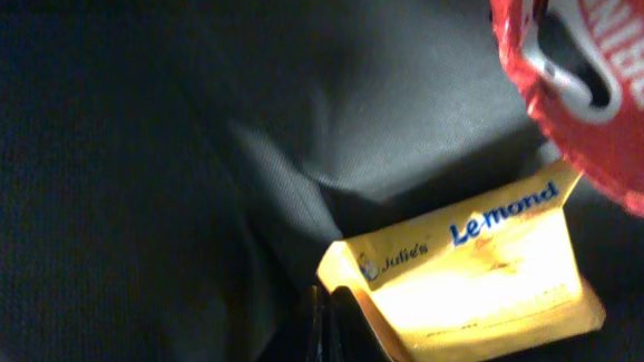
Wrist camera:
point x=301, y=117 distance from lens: 0.117m.
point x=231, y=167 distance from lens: 0.122m.
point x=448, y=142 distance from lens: 0.116m.
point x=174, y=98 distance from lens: 0.112m.
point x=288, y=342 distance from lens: 0.064m.
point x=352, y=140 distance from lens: 0.119m.
